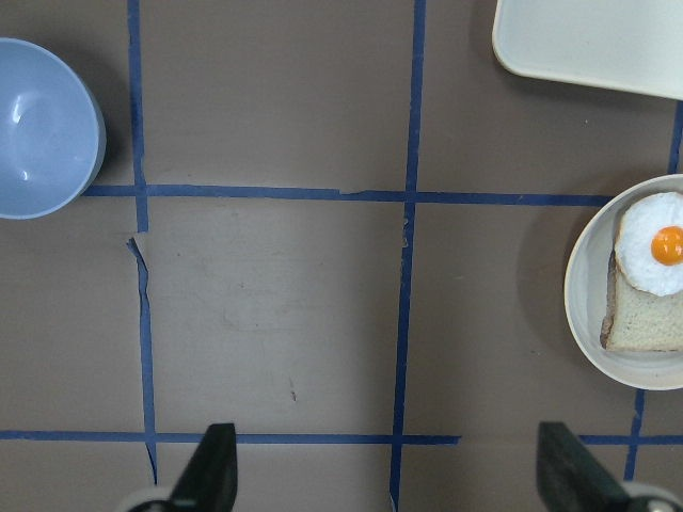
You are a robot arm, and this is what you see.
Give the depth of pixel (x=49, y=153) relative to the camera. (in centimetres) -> about 42.4 centimetres
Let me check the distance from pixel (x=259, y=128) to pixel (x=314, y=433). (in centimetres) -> about 29.3 centimetres
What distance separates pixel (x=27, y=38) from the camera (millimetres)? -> about 414 millimetres
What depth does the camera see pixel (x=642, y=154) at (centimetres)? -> about 44.9 centimetres
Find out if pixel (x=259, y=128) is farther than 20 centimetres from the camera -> yes
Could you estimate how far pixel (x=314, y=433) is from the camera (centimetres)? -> about 48.4 centimetres
